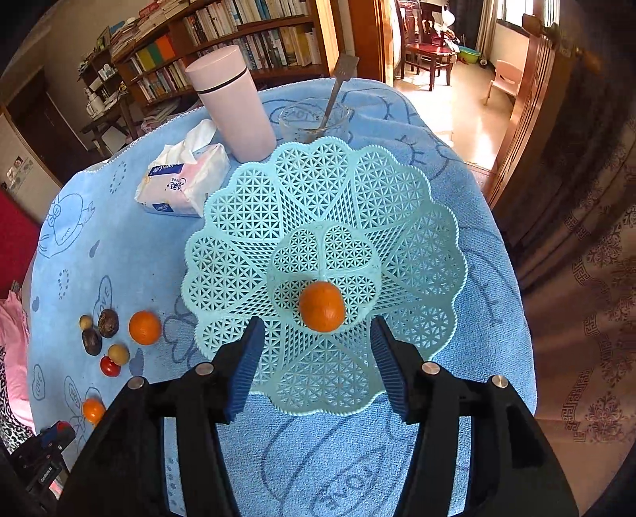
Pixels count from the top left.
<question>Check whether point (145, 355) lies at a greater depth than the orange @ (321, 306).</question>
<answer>Yep</answer>
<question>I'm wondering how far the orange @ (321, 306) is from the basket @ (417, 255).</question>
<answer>9.0 cm</answer>
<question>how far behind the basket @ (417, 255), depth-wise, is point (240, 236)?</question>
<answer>3.8 cm</answer>
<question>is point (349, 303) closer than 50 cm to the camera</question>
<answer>Yep</answer>
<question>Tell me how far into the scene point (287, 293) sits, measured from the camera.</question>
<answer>22.1 cm</answer>
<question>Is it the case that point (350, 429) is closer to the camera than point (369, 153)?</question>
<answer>Yep</answer>
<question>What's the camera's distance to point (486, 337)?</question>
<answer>15.1 cm</answer>
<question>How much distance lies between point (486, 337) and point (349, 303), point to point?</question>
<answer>12.2 cm</answer>
